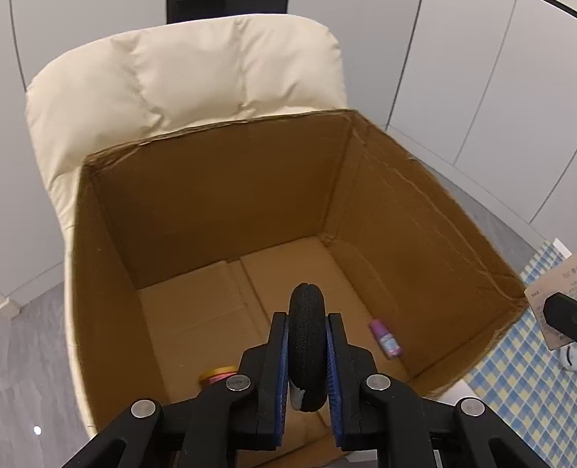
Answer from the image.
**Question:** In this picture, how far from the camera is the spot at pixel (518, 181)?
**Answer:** 107.6 centimetres

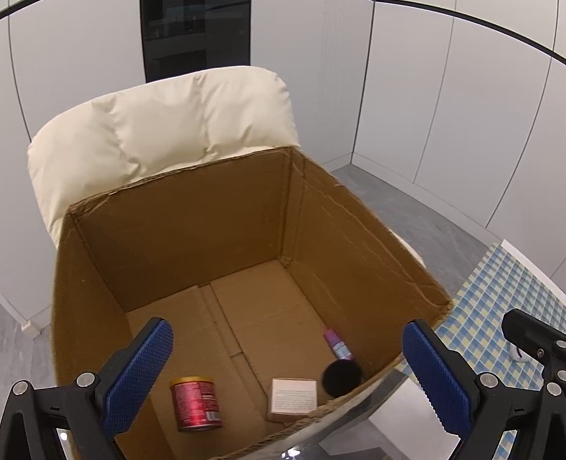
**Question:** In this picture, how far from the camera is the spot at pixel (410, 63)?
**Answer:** 105.6 centimetres

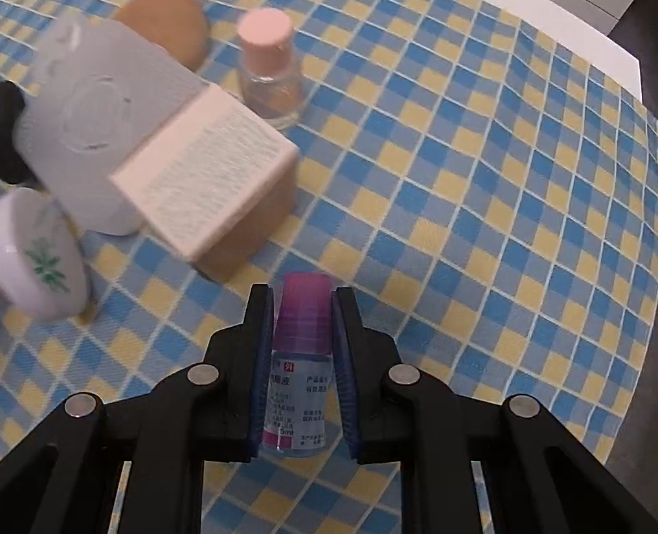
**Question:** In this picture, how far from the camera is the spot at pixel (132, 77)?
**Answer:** 13.9 centimetres

